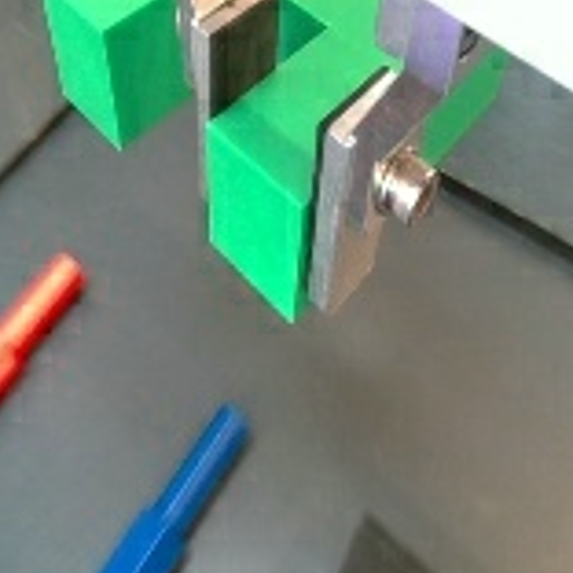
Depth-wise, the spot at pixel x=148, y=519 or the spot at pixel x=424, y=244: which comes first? the spot at pixel x=148, y=519
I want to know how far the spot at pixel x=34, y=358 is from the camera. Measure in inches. around 11.0 inches
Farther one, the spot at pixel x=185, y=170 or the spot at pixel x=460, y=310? the spot at pixel x=185, y=170
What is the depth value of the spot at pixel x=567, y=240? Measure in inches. around 10.8 inches
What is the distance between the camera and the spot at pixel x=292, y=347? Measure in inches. around 10.6 inches
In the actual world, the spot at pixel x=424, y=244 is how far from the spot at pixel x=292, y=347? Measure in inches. around 3.1 inches
